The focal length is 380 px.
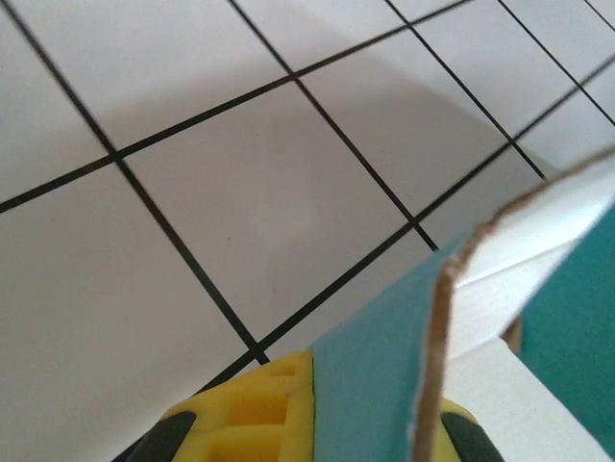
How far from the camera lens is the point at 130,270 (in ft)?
0.48

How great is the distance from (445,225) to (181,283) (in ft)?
0.44

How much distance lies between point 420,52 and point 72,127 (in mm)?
202

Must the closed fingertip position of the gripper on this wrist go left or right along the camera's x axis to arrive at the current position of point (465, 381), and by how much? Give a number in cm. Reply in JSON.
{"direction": "right", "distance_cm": 7.0}

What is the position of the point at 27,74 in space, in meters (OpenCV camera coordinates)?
(-0.119, -0.068, 0.161)

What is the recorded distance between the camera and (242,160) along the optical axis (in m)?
0.18

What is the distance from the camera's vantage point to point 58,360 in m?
0.13

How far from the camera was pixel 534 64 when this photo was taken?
0.27m

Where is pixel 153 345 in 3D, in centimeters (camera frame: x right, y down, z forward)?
(-5.6, 4.1, 14.0)

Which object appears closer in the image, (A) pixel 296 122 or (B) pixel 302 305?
(B) pixel 302 305

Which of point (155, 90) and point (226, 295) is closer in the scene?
point (226, 295)

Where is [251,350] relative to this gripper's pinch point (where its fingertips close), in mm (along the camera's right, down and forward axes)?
(-23, 12, 55)

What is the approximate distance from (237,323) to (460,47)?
232 mm

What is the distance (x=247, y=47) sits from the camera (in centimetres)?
20.1

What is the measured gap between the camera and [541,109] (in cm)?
25.6

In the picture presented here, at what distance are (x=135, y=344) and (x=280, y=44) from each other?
0.548 ft

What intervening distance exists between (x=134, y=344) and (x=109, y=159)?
7.7 centimetres

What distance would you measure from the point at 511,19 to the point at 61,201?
321 millimetres

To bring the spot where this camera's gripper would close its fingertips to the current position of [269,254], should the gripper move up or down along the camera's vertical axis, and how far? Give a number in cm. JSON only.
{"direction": "up", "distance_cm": 2.5}

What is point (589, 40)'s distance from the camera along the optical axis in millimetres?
305

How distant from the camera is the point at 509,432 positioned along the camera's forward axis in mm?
166

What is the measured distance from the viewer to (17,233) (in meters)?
0.14

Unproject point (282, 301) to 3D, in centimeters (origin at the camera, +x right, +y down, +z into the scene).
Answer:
(-1.0, 2.9, 15.9)

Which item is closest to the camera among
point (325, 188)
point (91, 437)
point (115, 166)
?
point (91, 437)

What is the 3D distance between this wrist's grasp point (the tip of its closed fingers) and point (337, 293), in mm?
75

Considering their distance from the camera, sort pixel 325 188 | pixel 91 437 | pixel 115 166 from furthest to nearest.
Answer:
pixel 325 188, pixel 115 166, pixel 91 437
